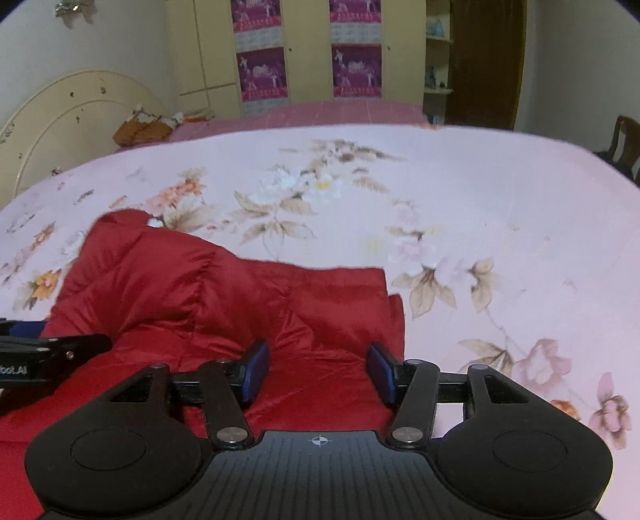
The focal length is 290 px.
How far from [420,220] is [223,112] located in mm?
2501

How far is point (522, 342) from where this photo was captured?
0.591ft

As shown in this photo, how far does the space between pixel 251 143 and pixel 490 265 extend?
16.81 inches

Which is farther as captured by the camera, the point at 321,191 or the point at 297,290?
the point at 321,191

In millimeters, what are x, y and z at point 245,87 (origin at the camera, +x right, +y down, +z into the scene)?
(-591, -1553, 2037)

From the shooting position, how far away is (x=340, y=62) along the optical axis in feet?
6.14

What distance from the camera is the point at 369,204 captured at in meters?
0.31

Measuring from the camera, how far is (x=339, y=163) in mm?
397

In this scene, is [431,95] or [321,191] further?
[431,95]

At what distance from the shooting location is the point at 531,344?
17.8cm

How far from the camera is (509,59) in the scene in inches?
73.12

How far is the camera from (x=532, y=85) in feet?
6.36

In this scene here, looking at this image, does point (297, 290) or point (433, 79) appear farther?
point (433, 79)

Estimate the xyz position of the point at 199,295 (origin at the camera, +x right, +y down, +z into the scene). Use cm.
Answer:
(-6.4, 1.0, 15.3)

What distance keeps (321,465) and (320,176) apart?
35.8 centimetres

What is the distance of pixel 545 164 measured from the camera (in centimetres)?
41.8

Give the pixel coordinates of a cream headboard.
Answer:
(68, 116)

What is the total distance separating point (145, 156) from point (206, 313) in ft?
1.85
